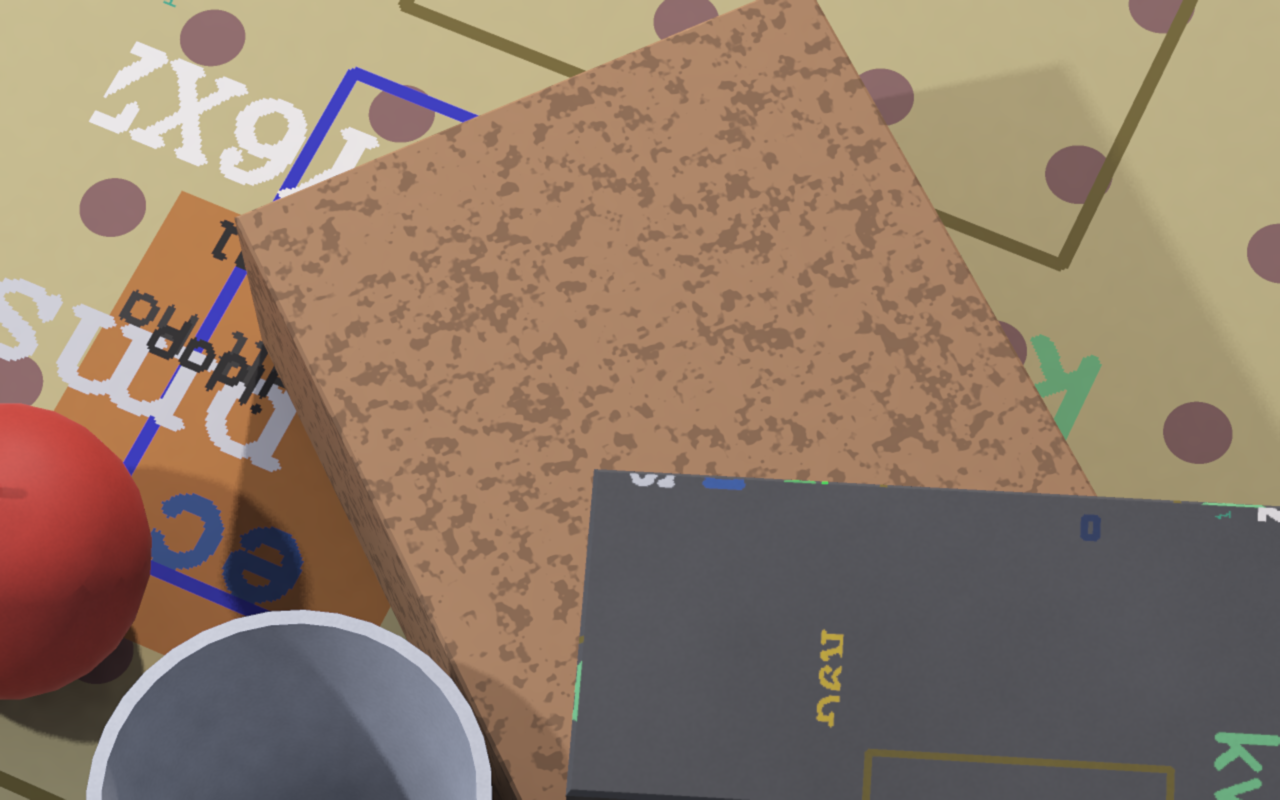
Give me the range from the camera to the spot at <1167, 346>. Answer in mm. Number only. 1058
Compute the norm of the vector from the spot at <555, 263> to the spot at <882, 792>. Answer in mm. Number only. 310
How far away does the spot at <882, 792> sit from the point where this was shot? Answer in mm. Number only. 712
